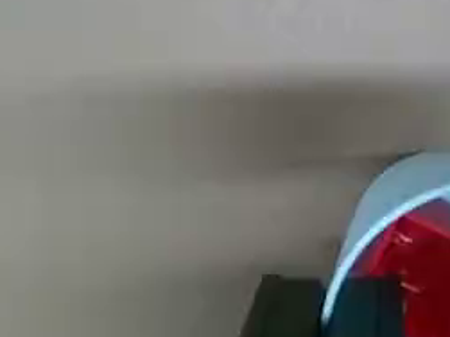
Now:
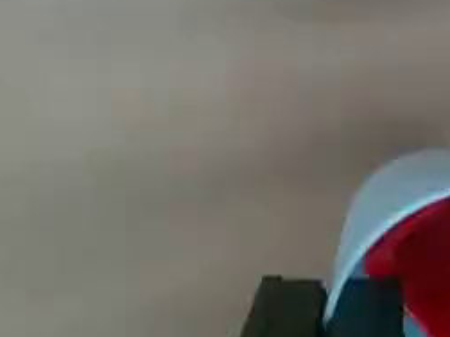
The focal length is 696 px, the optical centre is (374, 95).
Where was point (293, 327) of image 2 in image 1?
on the gripper
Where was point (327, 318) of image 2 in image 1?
on the gripper
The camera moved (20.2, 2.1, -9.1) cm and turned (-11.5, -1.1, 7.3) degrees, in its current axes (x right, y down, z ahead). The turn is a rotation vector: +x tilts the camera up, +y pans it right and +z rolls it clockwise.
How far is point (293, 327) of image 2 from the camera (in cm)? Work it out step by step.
Match in image 1: it moves with the camera, so can't triangulate
Estimated depth ≈ 12.4 cm
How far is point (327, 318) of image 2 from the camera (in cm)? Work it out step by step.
Match in image 1: it moves with the camera, so can't triangulate
Estimated depth ≈ 12.9 cm
